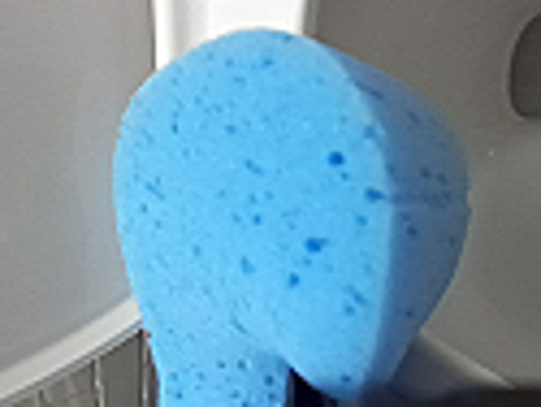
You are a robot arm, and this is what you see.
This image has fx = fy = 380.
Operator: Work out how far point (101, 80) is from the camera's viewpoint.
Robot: 20.7 centimeters
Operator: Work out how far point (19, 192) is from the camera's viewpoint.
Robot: 20.4 centimeters
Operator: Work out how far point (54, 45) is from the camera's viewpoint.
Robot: 19.3 centimeters
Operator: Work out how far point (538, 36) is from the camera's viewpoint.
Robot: 30.5 centimeters
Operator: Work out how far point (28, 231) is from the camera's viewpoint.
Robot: 20.9 centimeters
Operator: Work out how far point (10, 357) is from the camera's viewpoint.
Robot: 20.6 centimeters
